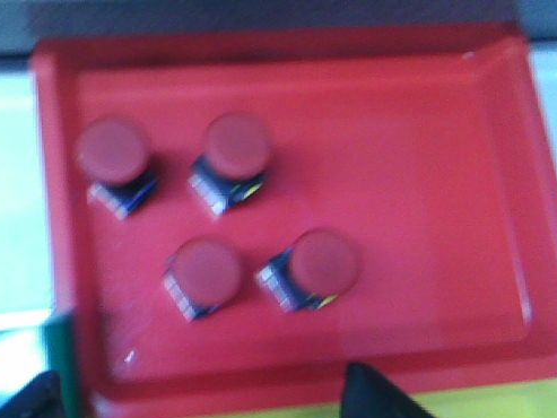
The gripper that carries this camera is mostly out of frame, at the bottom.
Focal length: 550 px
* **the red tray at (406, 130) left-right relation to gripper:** right
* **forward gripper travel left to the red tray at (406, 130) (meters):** 0.305
